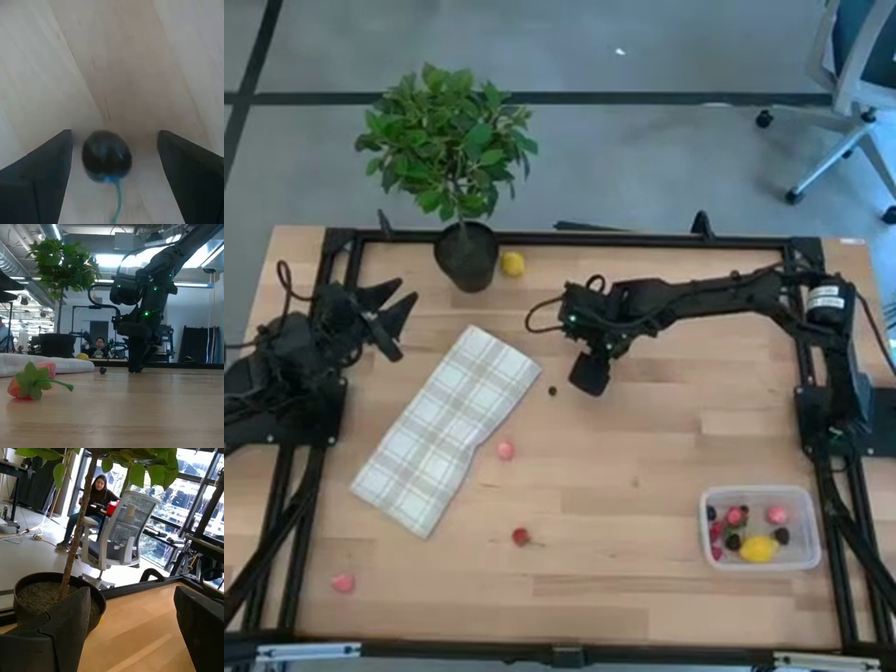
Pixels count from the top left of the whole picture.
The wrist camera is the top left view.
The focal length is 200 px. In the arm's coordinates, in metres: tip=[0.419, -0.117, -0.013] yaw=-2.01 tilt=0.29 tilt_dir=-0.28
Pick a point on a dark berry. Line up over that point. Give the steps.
Dark berry: pixel (106, 155)
Going straight down, the gripper lands at: (116, 146)
Offset right in the picture ~ -0.006 m
Offset up in the picture ~ -0.002 m
Picture right, in the arm's axes = (cos(yaw), sin(yaw)) = (cos(-2.01), sin(-2.01)) = (-0.425, -0.905)
Picture up, in the arm's axes = (-sin(yaw), cos(yaw)) = (0.905, -0.425)
Move = offset right * picture right + offset up * picture up = -0.006 * (-0.425, -0.905) + (-0.002) * (0.905, -0.425) = (0.001, 0.006) m
Target = tip + move = (0.419, -0.117) + (0.001, 0.006) = (0.420, -0.111) m
Length of the move = sqrt(0.001**2 + 0.006**2) = 0.006 m
Lined up to begin with (within 0.02 m)? 0.006 < 0.02, so yes
